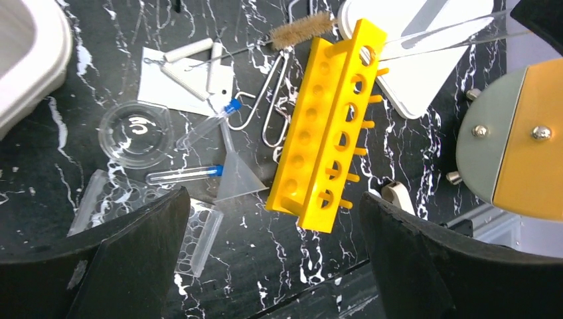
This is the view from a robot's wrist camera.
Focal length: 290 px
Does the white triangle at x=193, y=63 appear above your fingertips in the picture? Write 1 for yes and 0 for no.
1.

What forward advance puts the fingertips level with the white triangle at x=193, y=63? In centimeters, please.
20.1cm.

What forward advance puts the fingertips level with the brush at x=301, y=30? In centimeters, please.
26.1cm.

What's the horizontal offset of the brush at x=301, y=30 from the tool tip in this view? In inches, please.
Right 1.3in.

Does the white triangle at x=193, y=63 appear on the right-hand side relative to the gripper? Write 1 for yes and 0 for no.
0

